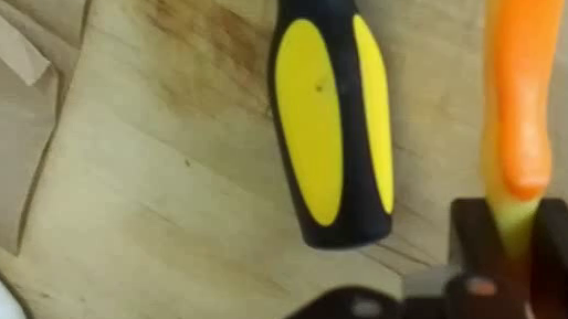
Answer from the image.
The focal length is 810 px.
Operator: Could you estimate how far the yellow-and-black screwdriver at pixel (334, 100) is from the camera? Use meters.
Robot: 0.196 m
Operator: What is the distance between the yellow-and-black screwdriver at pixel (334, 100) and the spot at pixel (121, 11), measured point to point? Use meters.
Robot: 0.090 m
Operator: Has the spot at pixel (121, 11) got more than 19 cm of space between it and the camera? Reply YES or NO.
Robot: YES
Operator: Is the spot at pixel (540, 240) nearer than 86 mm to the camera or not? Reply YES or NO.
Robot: NO
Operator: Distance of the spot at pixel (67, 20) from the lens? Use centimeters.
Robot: 26.3 cm
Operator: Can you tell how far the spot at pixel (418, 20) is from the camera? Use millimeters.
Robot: 205 mm
